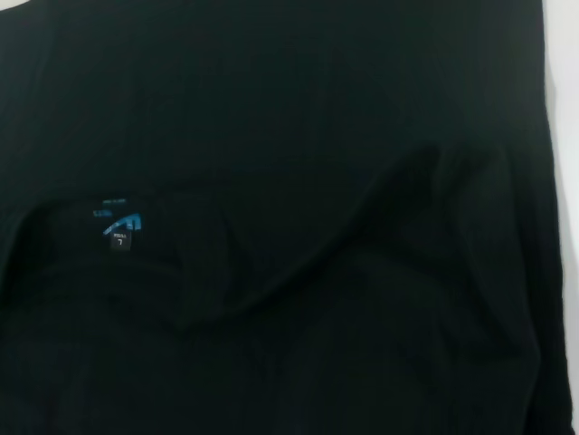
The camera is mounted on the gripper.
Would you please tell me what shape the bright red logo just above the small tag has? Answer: The logo is blue, not red; it's curved.
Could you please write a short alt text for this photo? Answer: A dark garment with a small printed logo lies spread out on a pale surface.
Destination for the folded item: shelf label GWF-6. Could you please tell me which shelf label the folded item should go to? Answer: Shelf label GWF-6.
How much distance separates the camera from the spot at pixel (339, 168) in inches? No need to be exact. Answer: 12 inches
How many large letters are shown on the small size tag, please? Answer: There is one large letter, an L.
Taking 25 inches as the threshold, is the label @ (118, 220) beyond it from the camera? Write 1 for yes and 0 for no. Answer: 0
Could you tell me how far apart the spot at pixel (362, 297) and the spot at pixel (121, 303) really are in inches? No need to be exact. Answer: 6 inches
